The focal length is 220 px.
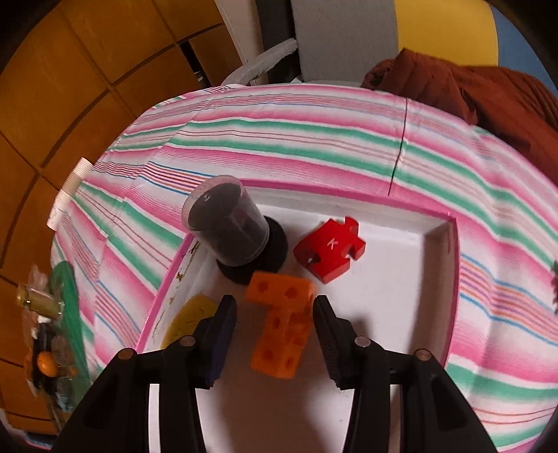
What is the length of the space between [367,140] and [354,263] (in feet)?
0.442

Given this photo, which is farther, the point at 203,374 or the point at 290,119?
the point at 290,119

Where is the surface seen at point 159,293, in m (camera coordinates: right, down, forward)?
(-0.089, 0.039, 0.145)

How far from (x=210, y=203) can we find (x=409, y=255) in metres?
0.137

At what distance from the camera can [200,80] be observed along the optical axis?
80.2cm

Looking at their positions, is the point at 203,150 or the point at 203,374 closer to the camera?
the point at 203,374

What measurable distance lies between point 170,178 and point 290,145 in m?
0.165

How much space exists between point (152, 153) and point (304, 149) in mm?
279

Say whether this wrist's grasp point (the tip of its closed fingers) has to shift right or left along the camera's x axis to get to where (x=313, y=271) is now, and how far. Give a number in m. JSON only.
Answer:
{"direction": "right", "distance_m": 0.024}

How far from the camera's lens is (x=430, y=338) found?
0.093 meters

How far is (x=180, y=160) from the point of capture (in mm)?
267

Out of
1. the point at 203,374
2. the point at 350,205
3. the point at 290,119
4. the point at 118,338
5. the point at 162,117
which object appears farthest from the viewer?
the point at 162,117

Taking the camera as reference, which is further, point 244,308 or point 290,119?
point 290,119

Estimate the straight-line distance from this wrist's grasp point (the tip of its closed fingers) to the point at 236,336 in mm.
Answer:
42

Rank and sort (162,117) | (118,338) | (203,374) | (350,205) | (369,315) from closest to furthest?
1. (203,374)
2. (369,315)
3. (350,205)
4. (118,338)
5. (162,117)

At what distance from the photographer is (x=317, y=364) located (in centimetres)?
11.7

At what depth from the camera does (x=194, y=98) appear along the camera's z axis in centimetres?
38.8

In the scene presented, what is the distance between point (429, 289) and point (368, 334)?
51mm

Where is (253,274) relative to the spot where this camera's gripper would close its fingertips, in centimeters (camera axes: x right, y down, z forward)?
(-1.5, -1.7, 0.6)

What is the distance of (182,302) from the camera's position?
0.536ft

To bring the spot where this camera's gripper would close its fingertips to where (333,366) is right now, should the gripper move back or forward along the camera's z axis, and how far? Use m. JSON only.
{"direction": "back", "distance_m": 0.057}

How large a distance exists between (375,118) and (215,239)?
0.224 metres

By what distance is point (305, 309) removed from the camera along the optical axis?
0.117 metres

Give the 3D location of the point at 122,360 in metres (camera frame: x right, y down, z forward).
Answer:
(-0.060, 0.046, 0.059)

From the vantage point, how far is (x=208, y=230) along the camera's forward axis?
4.39 inches

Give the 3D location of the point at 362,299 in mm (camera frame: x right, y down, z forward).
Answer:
(57, 37, 128)

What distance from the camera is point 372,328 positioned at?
4.63 inches
